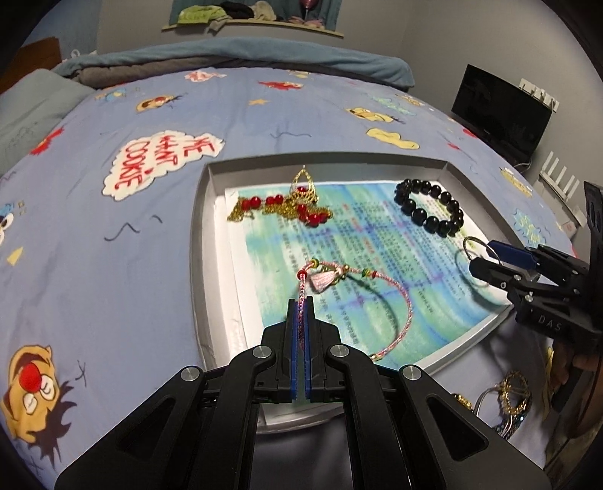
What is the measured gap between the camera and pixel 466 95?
104.4 cm

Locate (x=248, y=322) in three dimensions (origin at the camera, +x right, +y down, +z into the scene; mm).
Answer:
(-30, 42, 126)

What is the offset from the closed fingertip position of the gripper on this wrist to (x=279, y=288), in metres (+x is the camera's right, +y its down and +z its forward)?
(-0.014, -0.010, 0.014)

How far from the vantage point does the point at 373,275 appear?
15.4 centimetres

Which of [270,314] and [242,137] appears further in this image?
[242,137]

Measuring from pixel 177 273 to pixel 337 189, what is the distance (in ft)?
0.54

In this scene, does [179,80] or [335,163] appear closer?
[335,163]

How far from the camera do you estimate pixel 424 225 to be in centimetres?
20.6

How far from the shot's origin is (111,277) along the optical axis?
12.6cm

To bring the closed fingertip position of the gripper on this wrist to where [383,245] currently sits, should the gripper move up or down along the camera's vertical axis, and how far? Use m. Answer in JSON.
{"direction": "up", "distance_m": 0.038}

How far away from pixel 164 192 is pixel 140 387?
0.17 meters

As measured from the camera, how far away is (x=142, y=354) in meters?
0.10

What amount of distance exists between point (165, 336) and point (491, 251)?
0.935ft

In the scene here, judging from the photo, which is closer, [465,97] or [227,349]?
[227,349]

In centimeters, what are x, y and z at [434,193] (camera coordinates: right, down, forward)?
(16.1, -6.7, 24.2)

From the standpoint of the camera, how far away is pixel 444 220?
0.660 feet

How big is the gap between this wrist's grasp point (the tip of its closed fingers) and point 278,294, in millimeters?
19

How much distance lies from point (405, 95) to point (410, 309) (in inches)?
42.50

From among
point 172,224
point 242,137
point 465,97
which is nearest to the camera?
point 172,224

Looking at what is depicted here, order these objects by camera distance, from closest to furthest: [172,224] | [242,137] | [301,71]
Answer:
1. [172,224]
2. [242,137]
3. [301,71]

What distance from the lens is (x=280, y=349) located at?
81 millimetres

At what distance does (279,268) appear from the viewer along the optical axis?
0.15m

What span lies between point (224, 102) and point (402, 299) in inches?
18.16

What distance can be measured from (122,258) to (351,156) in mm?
224

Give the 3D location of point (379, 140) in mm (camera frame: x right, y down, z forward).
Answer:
(128, -179, 337)

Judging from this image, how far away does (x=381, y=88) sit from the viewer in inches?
31.96

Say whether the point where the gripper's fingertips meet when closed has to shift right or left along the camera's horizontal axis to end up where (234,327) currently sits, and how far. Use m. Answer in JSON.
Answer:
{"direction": "left", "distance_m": 0.038}
